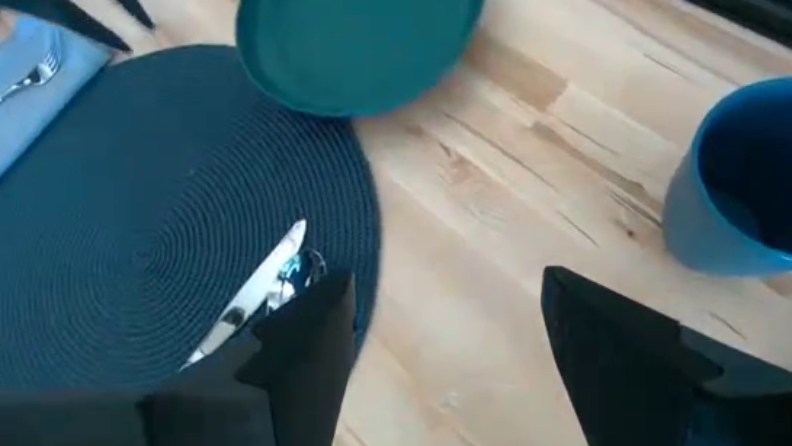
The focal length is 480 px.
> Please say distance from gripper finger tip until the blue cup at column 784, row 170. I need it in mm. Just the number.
235
